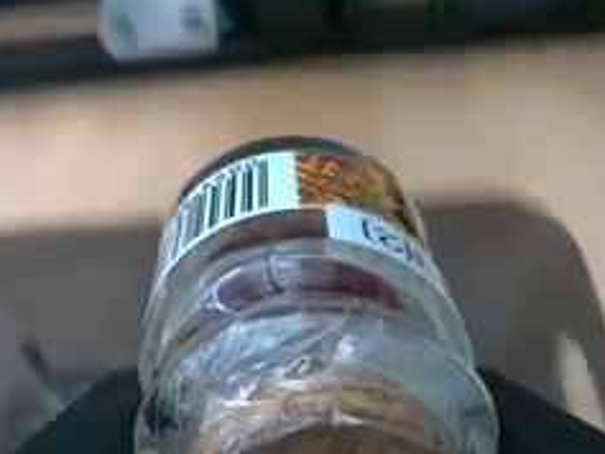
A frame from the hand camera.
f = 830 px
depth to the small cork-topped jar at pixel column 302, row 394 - 77 millimeters.
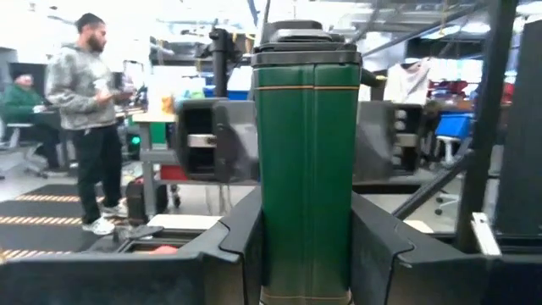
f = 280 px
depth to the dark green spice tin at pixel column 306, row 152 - 79 millimeters.
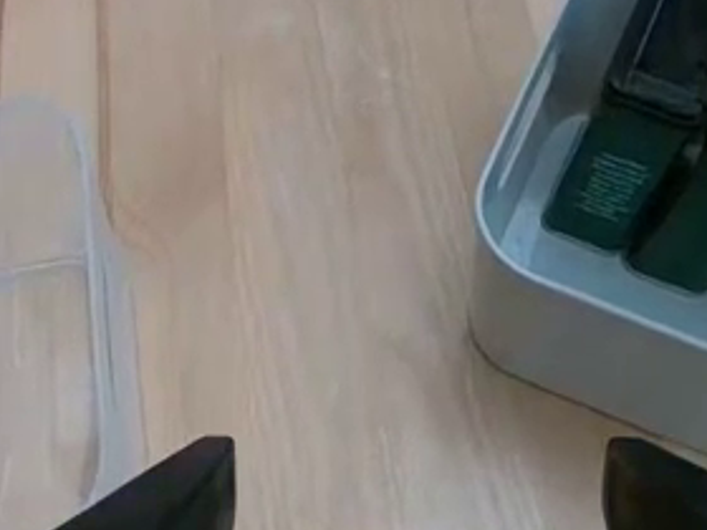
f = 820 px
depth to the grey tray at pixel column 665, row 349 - 223 millimeters.
